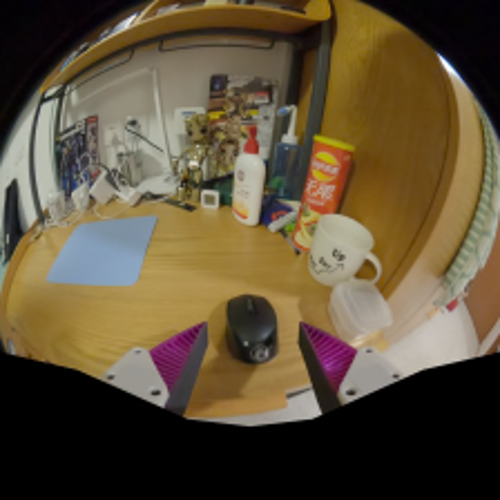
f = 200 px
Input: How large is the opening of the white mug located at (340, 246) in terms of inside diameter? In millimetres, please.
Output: around 85 mm
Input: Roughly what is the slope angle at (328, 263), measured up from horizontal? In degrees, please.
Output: around 86 deg
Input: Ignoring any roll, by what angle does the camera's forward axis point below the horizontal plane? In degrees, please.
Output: around 40 deg
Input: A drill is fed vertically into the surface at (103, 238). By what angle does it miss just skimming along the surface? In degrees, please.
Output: around 90 deg
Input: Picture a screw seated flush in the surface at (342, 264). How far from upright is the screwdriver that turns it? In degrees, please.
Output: around 86 deg
